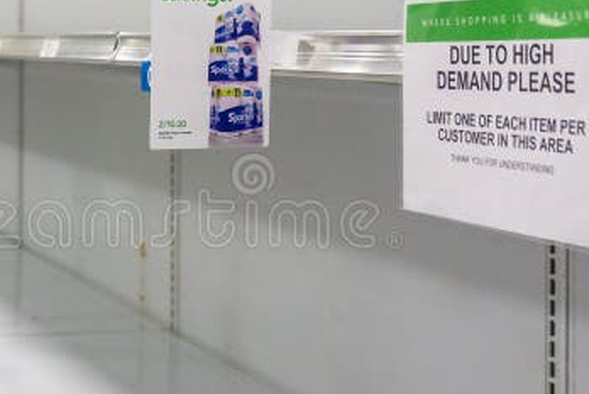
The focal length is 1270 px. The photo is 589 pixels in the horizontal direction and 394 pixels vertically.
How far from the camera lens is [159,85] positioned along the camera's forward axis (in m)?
1.74

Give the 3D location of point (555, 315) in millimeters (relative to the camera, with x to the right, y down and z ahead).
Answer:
(339, 155, 1704)

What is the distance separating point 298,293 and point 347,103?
1.34 feet

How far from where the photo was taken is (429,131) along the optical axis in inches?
54.9

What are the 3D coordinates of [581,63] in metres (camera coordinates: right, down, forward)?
(0.25, -0.12, 1.17)

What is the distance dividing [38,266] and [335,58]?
248 centimetres

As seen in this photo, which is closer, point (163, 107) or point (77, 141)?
point (163, 107)

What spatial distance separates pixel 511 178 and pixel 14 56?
1608mm

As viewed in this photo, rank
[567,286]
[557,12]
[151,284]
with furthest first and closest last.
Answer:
[151,284], [567,286], [557,12]

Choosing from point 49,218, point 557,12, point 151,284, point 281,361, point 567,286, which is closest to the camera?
point 557,12

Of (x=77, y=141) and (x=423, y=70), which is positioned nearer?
(x=423, y=70)

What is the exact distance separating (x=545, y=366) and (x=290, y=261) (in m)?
0.77

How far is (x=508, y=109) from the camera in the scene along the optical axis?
1.27 meters

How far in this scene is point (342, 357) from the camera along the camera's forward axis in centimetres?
224

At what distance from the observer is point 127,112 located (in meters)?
3.22

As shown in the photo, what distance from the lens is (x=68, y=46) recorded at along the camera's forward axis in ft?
7.63

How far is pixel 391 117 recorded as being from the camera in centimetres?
205

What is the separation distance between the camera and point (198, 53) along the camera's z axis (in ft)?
5.75

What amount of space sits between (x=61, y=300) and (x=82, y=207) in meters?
0.33

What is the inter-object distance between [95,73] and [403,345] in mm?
1673

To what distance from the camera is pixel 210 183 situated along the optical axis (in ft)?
9.07

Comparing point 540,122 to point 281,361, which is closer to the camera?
point 540,122

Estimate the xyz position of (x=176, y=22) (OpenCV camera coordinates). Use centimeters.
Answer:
(-16, -24, 173)
